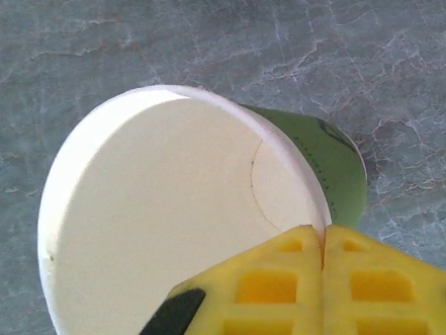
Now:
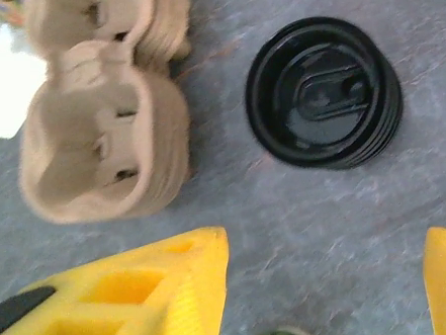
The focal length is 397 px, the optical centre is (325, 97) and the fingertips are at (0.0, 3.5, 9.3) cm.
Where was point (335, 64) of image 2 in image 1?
out of view
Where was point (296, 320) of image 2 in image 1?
[334, 126]
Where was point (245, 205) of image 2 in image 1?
out of view
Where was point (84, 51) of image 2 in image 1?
out of view
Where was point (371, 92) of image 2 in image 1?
out of view
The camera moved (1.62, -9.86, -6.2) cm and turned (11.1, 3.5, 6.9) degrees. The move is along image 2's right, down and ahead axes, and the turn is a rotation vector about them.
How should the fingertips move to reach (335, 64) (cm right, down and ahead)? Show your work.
Match in image 1: out of view, so can't triangulate
Depth by eye ≈ 24.5 cm
Right of the camera = (x - centre x) * depth / focal length = (335 - 325) * 24.5 / 397 = 0.6 cm
Down from the camera = (y - centre y) * depth / focal length = (64 - 97) * 24.5 / 397 = -2.0 cm
From the fingertips = (right, down, depth) - fingertips = (0.6, -2.0, 24.5) - (0.0, 3.5, 9.3) = (0.6, -5.5, 15.2) cm
Between the fingers? no
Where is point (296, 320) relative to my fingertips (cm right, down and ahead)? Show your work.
Match in image 1: (334, 126)
Lens distortion: small
Without the rotation = (334, 126) rotated by (-11.1, -3.5, -6.9) degrees = (318, 205)
Parallax in y = 205 - 320 = -115 px
Pixels from centre = 205 - 97 = 108 px
Depth = (focal length * move down - pixels from centre * move ahead) / parallax = (397 * (-9.86) - 108 * (-6.2)) / (-115) = (-3914.42 - (-669.6)) / (-115) = -3244.82 / (-115) = 28.2 cm
Right of the camera ≈ -2.1 cm
Down from the camera ≈ 16.0 cm
From the fingertips = (right, down, depth) - fingertips = (-2.1, 16.0, 28.2) - (0.0, 3.5, 9.3) = (-2.1, 12.5, 18.9) cm
Between the fingers? no
